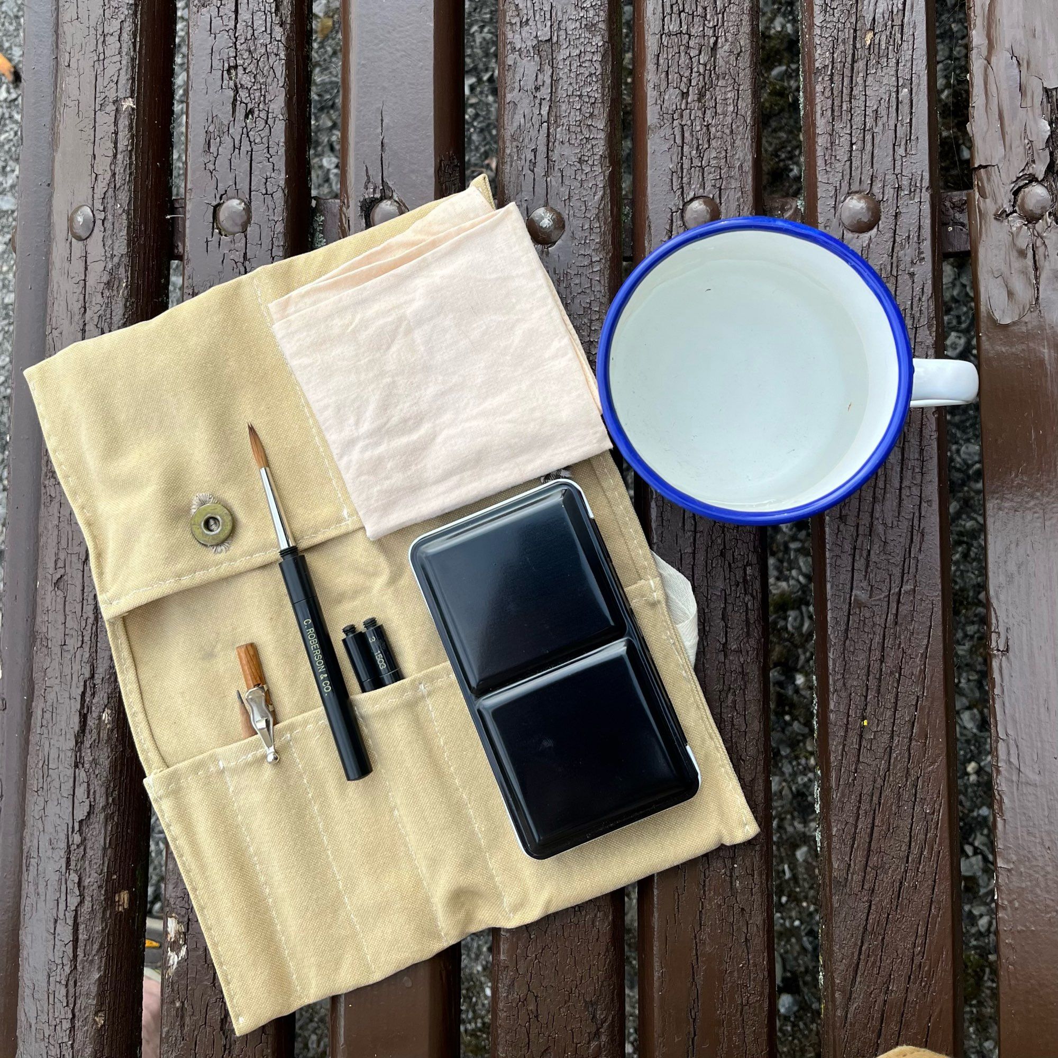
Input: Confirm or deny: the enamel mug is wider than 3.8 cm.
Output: yes
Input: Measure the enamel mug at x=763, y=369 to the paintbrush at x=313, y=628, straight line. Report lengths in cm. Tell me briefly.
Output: Close to 16.8 cm.
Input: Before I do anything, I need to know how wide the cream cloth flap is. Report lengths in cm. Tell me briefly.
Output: Around 8.8 cm across.
